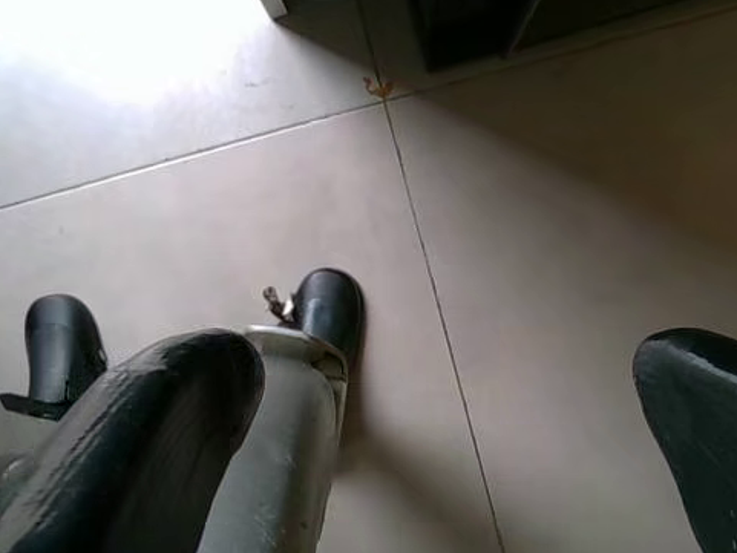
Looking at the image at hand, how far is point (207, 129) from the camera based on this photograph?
2.104ft

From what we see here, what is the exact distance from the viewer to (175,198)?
649mm

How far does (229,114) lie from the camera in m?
0.64

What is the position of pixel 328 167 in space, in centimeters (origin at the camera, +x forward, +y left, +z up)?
(63.3, 3.9, 10.9)

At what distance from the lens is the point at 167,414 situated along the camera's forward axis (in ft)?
0.24

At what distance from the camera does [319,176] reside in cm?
63.5

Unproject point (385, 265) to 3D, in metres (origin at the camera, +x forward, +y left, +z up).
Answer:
(0.635, -0.018, 0.010)

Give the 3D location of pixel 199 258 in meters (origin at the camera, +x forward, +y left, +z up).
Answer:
(0.651, 0.173, 0.018)

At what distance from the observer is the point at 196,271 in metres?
0.65

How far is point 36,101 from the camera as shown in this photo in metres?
0.66

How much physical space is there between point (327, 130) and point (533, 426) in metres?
0.37

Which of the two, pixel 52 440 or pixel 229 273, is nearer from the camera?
pixel 52 440

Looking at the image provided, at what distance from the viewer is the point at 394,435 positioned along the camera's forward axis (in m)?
0.65

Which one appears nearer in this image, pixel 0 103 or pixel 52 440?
pixel 52 440

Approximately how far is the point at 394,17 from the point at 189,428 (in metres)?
0.61

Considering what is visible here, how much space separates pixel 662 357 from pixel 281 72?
1.956 feet

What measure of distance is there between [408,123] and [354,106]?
0.06 metres

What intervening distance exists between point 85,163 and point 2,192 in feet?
0.31

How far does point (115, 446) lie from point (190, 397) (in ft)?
0.05

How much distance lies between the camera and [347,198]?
63.4 centimetres
